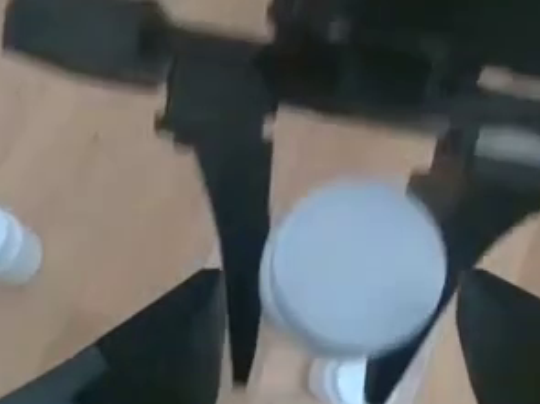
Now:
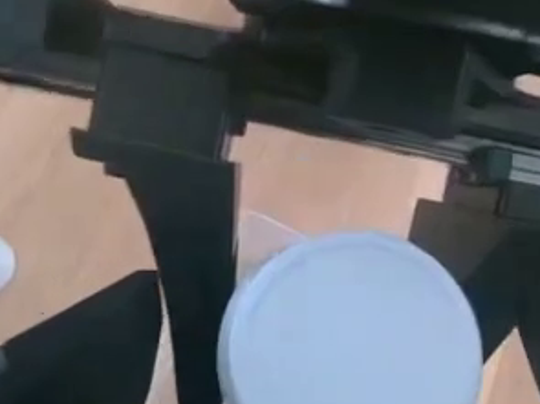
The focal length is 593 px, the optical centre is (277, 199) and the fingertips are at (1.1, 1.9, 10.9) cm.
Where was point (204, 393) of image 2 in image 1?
[246, 318]
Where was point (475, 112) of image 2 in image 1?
[450, 100]
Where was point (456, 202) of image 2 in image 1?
[439, 166]
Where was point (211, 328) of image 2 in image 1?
[254, 261]
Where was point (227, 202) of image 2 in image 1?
[266, 170]
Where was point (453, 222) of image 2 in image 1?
[436, 183]
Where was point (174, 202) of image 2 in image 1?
[228, 169]
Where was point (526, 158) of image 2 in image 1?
[490, 131]
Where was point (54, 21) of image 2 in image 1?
[141, 40]
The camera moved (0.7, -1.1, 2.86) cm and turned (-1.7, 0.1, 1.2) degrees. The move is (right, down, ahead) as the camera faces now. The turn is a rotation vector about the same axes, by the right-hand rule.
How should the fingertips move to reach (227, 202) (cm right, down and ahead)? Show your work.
In image 1: (266, 170)
Lens distortion: small
With the camera's turn undone = (266, 170) rotated by (1.7, -0.1, -1.2) degrees = (264, 153)
Disparity in y = 153 - 202 = -49 px
Pixels from centre = 153 - 199 = -46 px
Depth = (focal length * move down - pixels from centre * move ahead) / disparity = (593 * (-1.1) - (-46) * 2.86) / (-49) = (-652.3 - (-131.56)) / (-49) = -520.74 / (-49) = 10.6 cm
Right of the camera = (x - centre x) * depth / focal length = (227 - 277) * 10.6 / 593 = -0.9 cm
Down from the camera = (y - centre y) * depth / focal length = (202 - 199) * 10.6 / 593 = 0.1 cm
Offset = (right, down, depth) - fingertips = (-0.9, 0.1, 10.6) - (1.1, 1.9, 10.9) = (-2.0, -1.8, -0.3) cm
Between the fingers? no
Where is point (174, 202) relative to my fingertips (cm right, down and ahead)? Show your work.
In image 1: (228, 169)
Lens distortion: small
With the camera's turn undone = (228, 169) rotated by (1.7, -0.1, -1.2) degrees = (226, 152)
Disparity in x = 226 - 174 = 52 px
Pixels from centre = 226 - 277 = -51 px
Depth = (focal length * move right - pixels from centre * move ahead) / disparity = (593 * 0.7 - (-51) * 2.86) / 52 = (415.1 - (-145.86)) / 52 = 560.96 / 52 = 10.8 cm
Right of the camera = (x - centre x) * depth / focal length = (174 - 277) * 10.8 / 593 = -1.9 cm
Down from the camera = (y - centre y) * depth / focal length = (202 - 199) * 10.8 / 593 = 0.1 cm
Offset = (right, down, depth) - fingertips = (-1.9, 0.1, 10.8) - (1.1, 1.9, 10.9) = (-3.0, -1.8, -0.1) cm
Between the fingers? maybe
